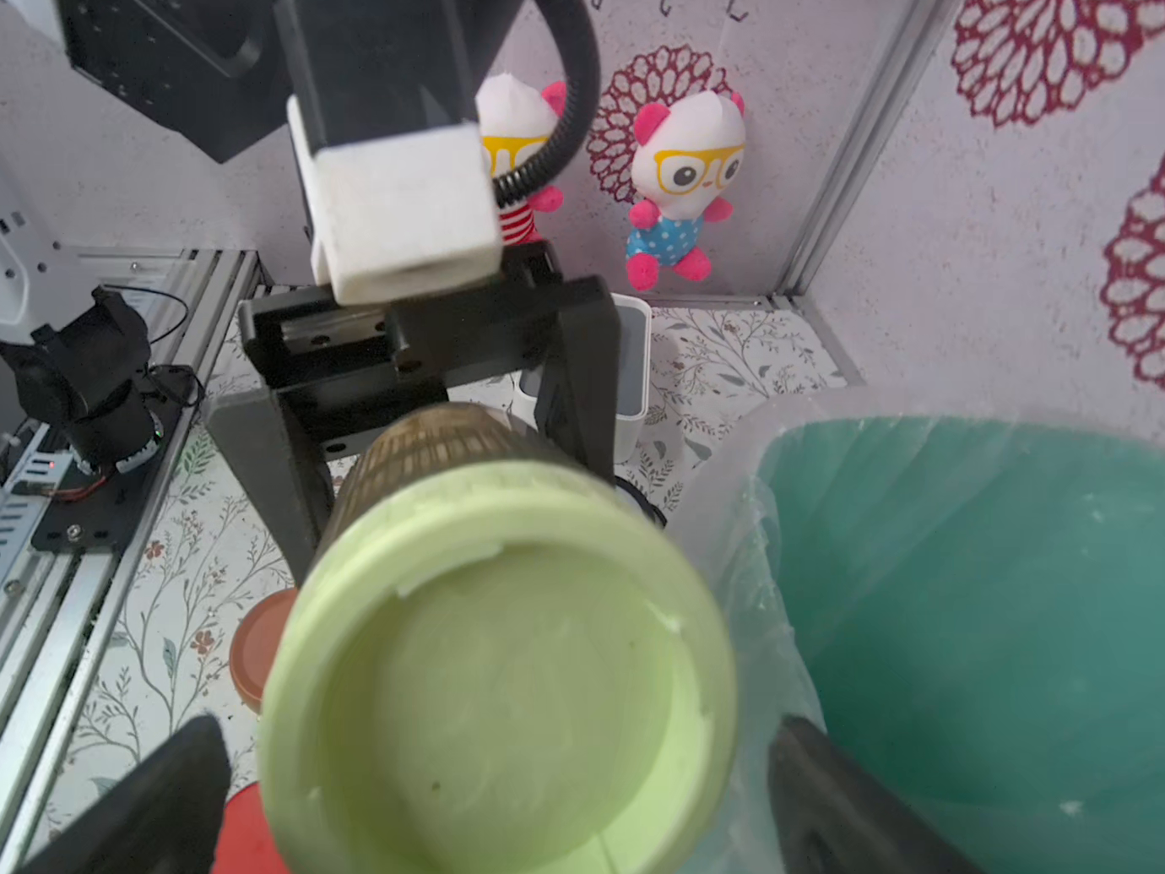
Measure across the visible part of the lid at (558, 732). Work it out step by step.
True size ≈ 6.9 cm
Edge pixels: (289, 615), (718, 802)
Size in pixels = √((718 - 289)² + (802 - 615)²) = 468 px
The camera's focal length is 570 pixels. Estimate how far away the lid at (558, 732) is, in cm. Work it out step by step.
Distance from the camera = focal length × true size / size in pixels = 570 × 6.9 / 468 = 8.4 cm
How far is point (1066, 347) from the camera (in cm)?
46.7
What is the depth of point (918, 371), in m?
0.61
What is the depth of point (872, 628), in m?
0.30
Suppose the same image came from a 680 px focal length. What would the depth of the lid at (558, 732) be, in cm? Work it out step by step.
Distance from the camera = focal length × true size / size in pixels = 680 × 6.9 / 468 = 10.0 cm
